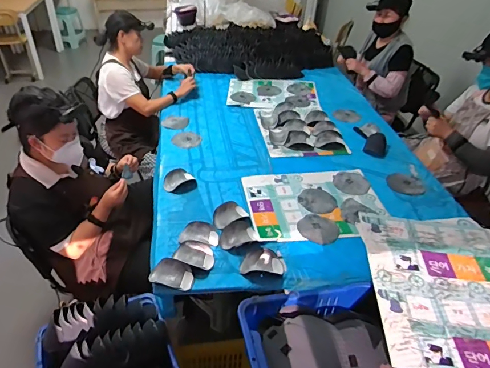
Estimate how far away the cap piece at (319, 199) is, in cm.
151.5
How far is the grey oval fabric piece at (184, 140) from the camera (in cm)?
187.6
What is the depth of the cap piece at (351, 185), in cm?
159.5
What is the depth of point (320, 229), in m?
1.385
